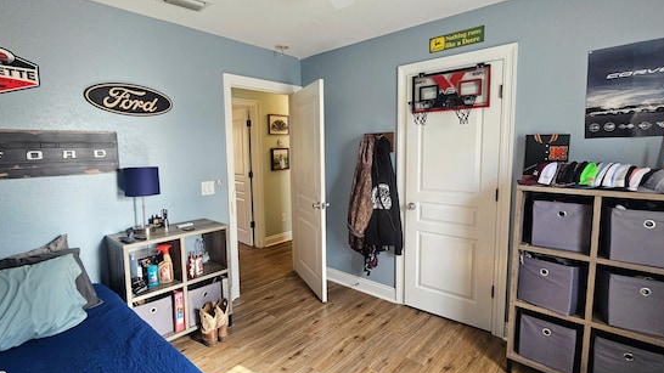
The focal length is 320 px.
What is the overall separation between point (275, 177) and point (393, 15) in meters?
2.92

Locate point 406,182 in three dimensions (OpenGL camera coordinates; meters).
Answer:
(0.64, 0.04, -2.81)

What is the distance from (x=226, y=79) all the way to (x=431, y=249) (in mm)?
2328

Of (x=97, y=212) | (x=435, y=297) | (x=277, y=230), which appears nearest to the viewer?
(x=97, y=212)

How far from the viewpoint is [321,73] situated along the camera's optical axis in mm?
3331

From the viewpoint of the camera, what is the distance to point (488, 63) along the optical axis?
7.66 ft

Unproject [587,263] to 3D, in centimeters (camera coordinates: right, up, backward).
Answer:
(143, -43, -187)

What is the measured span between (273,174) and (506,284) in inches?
128

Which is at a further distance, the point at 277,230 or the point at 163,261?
the point at 277,230

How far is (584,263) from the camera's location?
1911mm

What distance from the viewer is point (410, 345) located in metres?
2.38

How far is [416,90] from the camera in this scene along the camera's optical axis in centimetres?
267

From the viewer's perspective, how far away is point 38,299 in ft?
5.07

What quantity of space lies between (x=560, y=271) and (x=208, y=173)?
262cm

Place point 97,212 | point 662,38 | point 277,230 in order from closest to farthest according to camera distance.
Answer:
1. point 662,38
2. point 97,212
3. point 277,230

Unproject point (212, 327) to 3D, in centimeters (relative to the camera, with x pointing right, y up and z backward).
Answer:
(-87, -101, -232)

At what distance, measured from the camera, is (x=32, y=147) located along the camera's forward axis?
1919 millimetres

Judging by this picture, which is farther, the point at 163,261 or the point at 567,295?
the point at 163,261

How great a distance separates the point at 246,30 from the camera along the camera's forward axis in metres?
2.65

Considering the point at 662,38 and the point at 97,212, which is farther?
the point at 97,212

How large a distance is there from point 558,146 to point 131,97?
9.72 feet

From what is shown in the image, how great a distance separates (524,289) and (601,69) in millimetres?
1400

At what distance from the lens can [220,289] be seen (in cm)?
257
